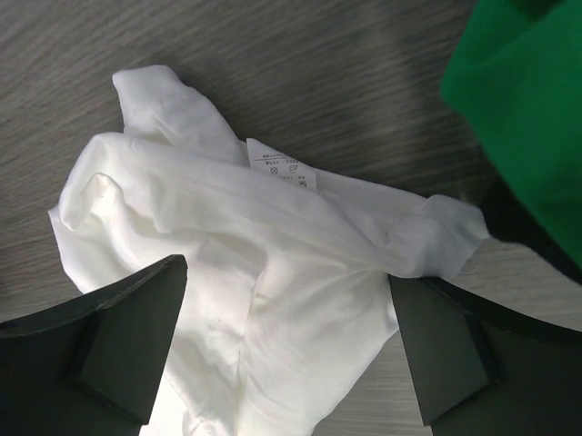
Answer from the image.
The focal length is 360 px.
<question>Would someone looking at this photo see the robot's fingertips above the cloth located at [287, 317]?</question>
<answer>Yes.</answer>
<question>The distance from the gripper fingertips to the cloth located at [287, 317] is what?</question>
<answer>2.4 centimeters in a straight line.</answer>
